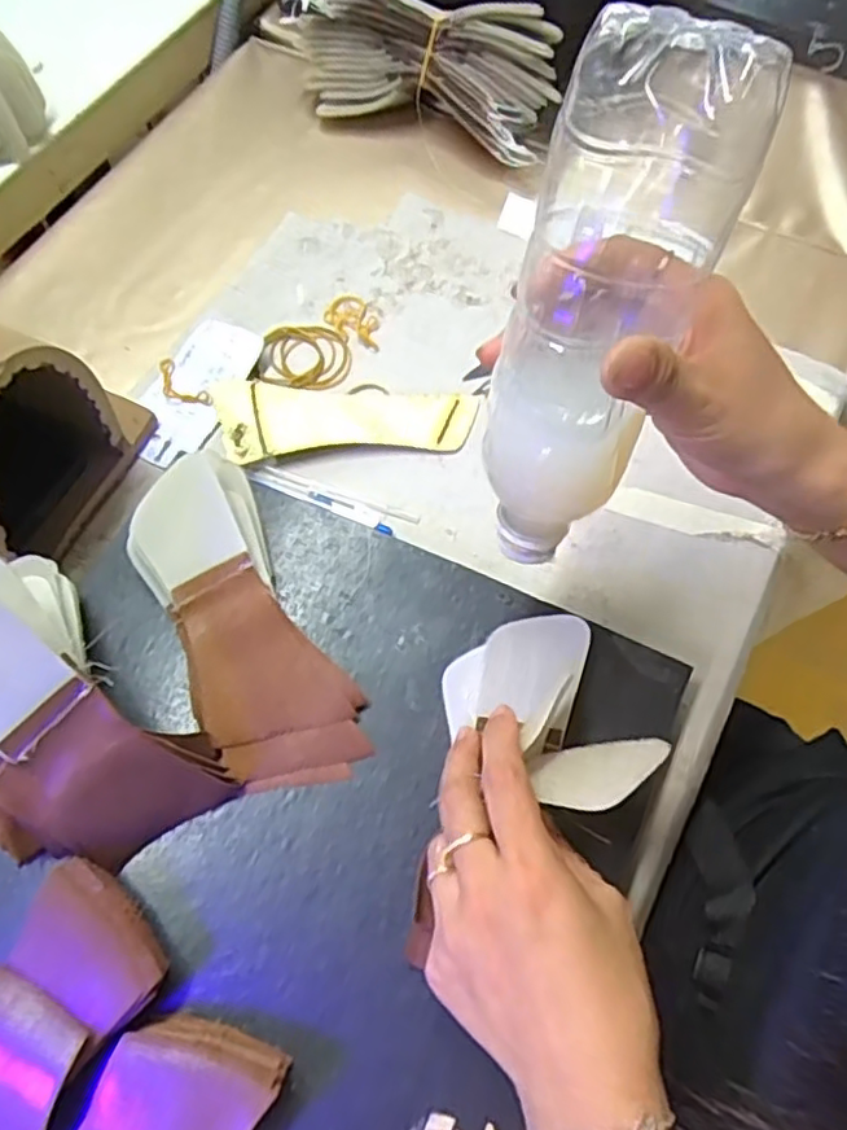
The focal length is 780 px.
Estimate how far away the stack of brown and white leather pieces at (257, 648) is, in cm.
38.4
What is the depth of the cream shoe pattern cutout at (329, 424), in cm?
47.0
